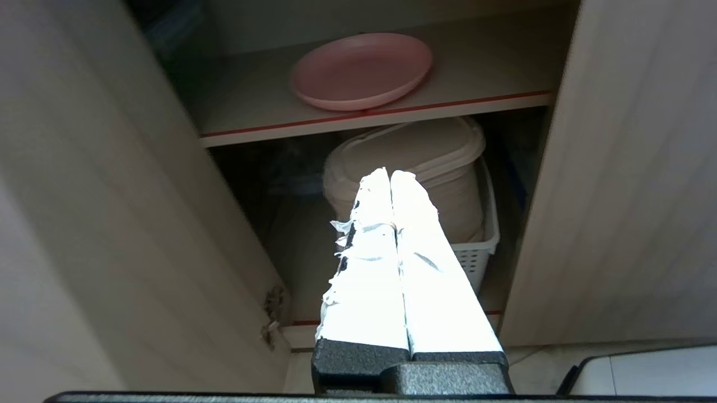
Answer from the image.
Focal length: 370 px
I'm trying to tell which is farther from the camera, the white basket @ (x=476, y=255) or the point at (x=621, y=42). white basket @ (x=476, y=255)
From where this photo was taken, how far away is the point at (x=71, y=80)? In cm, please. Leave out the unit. 29.1
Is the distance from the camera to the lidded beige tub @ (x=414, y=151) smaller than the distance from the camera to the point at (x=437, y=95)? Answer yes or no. No
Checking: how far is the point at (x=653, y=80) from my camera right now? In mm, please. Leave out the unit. 287
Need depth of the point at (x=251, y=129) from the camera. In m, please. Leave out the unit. 0.473
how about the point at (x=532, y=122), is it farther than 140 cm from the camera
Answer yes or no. No
